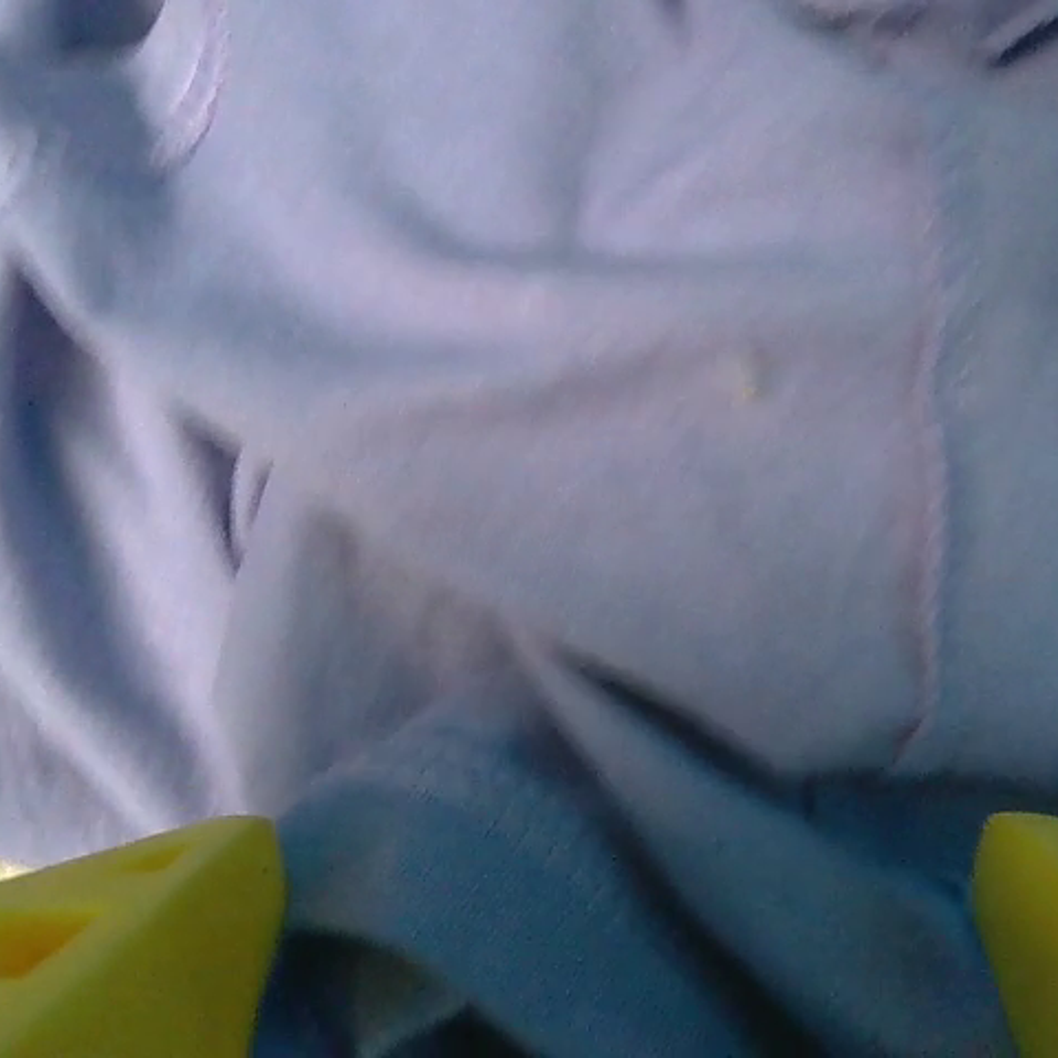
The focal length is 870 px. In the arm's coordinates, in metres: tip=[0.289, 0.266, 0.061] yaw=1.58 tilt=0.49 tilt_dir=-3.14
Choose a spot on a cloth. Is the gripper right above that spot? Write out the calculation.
Cloth: at (618, 638)
Going straight down, the gripper lands at: (626, 842)
Gap right in the picture ≈ -0.001 m
Gap up in the picture ≈ 0.023 m
Picture right, in the arm's axes = (cos(yaw), sin(yaw)) = (cos(1.58), sin(1.58)) = (-0.009, 1.000)
Picture up, in the arm's axes = (-sin(yaw), cos(yaw)) = (-1.000, -0.009)
Move = gap right × picture right + gap up × picture up = -0.001 × (-0.009, 1.000) + 0.023 × (-1.000, -0.009) = (-0.023, -0.001) m
Target = tip + move = (0.289, 0.266) + (-0.023, -0.001) = (0.266, 0.265) m
Distance to move = √((-0.023)² + (-0.001)²) = 0.023 m
Lined up (within 0.02 m)? 0.023 ≥ 0.02, so no
